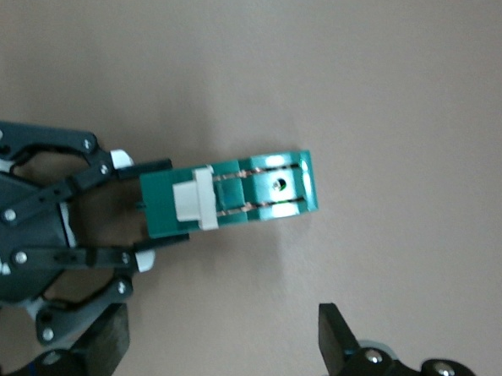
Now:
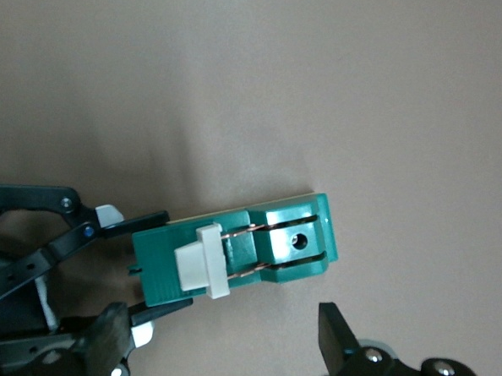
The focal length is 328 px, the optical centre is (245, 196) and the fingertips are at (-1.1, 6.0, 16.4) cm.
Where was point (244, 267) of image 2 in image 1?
[232, 207]
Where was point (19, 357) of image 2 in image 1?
[46, 262]
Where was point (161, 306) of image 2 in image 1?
[162, 238]
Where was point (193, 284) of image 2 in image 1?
[186, 215]
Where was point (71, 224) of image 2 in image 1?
[90, 163]
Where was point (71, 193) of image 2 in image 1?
[91, 137]
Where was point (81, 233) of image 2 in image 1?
[98, 171]
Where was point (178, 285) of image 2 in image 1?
[175, 216]
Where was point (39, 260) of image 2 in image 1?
[64, 188]
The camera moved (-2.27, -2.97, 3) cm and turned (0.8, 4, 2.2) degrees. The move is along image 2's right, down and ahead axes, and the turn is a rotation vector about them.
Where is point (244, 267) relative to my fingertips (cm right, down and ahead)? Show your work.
Match in image 1: (232, 207)
Lens distortion: small
Corrected for the turn = (232, 207) rotated by (-0.8, -4, -2.2) degrees = (209, 213)
Shift in y = 213 − 267 = -54 px
Pixels from centre = 213 − 196 = 17 px
Depth = (focal length × move down − pixels from centre × move ahead) ÷ shift = (328 × (-2.97) − 17 × 3) ÷ (-54) = (-974.16 − 51) ÷ (-54) = -1025.16 ÷ (-54) = 19.0 cm
Right of the camera = (x − centre x) × depth ÷ focal length = (244 − 245) × 19.0 ÷ 328 = -0.1 cm
Down from the camera = (y − centre y) × depth ÷ focal length = (267 − 196) × 19.0 ÷ 328 = 4.1 cm
From the fingertips = (right, down, depth) − fingertips = (-0.1, 4.1, 19.0) − (-1.1, 6.0, 16.4) = (1.0, -1.9, 2.6) cm
If I closed now, would that point be between the fingertips? no
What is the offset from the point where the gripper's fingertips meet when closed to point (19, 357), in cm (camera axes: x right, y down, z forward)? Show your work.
Match in image 1: (46, 262)
Lens distortion: small
Corrected for the turn = (46, 262) rotated by (-0.8, -4, -2.2) degrees = (15, 278)
Shift in y = 278 − 357 = -79 px
Pixels from centre = 278 − 196 = 82 px
Depth = (focal length × move down − pixels from centre × move ahead) ÷ shift = (328 × (-2.97) − 82 × 3) ÷ (-79) = (-974.16 − 246) ÷ (-79) = -1220.16 ÷ (-79) = 15.4 cm
Right of the camera ≈ -10.7 cm
Down from the camera ≈ 7.7 cm
From the fingertips = (right, down, depth) − fingertips = (-10.7, 7.7, 15.4) − (-1.1, 6.0, 16.4) = (-9.6, 1.7, -1.0) cm
If I closed now, would that point be between the fingertips? no
